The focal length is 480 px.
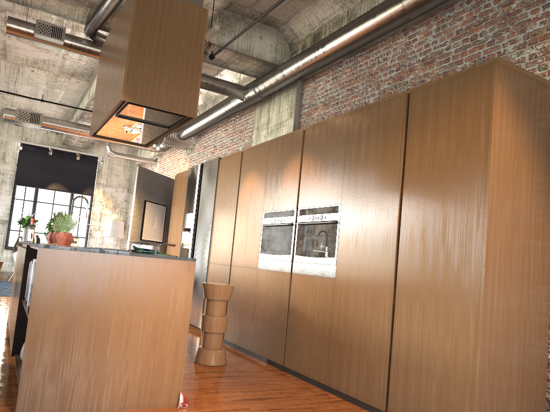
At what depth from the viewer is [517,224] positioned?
12.3ft

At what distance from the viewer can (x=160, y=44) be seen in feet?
13.5

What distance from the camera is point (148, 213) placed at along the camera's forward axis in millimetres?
10758

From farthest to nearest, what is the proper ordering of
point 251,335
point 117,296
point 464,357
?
point 251,335 → point 117,296 → point 464,357

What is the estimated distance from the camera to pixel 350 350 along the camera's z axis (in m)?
4.71

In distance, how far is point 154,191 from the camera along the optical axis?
10994 mm

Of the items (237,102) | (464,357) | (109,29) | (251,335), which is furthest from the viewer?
(237,102)

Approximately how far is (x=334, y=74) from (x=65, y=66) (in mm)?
6769

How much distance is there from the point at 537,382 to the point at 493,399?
0.55 metres

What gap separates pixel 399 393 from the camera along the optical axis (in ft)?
13.4

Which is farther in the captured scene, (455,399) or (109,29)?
(109,29)

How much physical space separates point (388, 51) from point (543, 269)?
352 centimetres

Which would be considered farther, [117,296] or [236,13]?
[236,13]

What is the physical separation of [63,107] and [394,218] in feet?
40.9

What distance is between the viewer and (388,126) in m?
4.64

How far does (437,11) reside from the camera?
216 inches

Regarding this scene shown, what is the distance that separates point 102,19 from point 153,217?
16.5ft

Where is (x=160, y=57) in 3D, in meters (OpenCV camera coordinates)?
(-0.99, -1.42, 4.11)

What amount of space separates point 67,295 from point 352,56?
5.11 meters

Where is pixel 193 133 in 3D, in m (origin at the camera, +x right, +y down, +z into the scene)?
(-1.96, -2.10, 11.37)

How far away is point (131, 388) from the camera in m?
3.84

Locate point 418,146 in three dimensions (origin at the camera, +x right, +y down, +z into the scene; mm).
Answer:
(1286, -669, 4260)

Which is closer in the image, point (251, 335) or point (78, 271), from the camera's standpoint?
point (78, 271)
